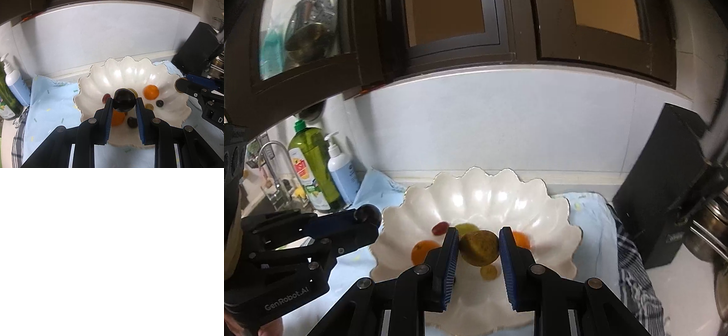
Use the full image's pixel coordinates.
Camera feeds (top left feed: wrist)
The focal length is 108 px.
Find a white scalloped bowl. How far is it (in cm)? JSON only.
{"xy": [125, 69], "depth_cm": 34.8}
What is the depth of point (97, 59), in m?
0.336
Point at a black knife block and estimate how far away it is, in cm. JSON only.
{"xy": [201, 48], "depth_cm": 29.1}
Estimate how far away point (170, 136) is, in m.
0.057
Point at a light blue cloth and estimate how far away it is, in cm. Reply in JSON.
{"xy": [51, 94], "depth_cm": 28.1}
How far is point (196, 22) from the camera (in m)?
0.407
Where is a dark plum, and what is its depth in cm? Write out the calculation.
Position in the image: (124, 100)
Edges: (121, 112), (127, 89)
Size in the image = sqrt((127 - 121)^2 + (112 - 89)^2) = 24 px
Physical size: about 2.7 cm
Depth = focal length * physical size / size in the image = 108 * 2.7 / 24 = 12.2 cm
